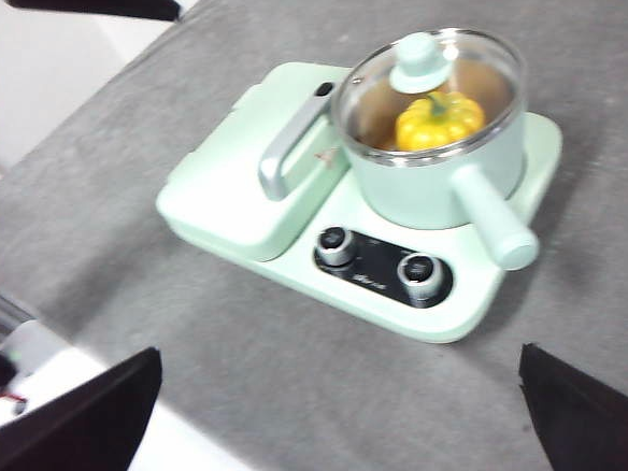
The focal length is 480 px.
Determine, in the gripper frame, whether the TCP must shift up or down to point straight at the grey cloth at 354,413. Down.
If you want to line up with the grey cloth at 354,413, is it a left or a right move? Right.
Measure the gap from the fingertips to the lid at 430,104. 14 inches.
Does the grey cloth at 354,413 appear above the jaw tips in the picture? No.
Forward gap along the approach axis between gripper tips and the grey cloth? 9 inches.
